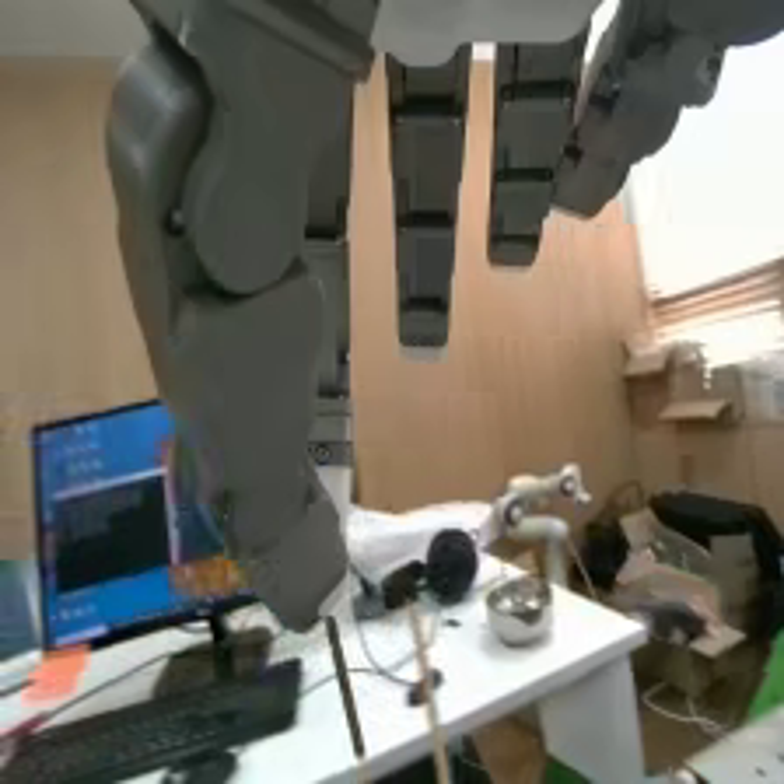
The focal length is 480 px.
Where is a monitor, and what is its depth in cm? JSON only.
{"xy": [124, 551], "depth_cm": 88.3}
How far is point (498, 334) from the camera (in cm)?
293.4
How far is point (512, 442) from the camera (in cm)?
292.9
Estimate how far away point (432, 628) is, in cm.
86.8
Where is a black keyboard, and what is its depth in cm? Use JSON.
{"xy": [176, 729], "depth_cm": 70.3}
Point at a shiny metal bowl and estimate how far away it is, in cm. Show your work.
Location: (519, 610)
Edges: (488, 612), (551, 612)
Apparent size = 551 - 488 = 63 px
Real size ≈ 9.8 cm
Distance = focal length · real size / apparent size = 480 · 9.8 / 63 = 74.7 cm
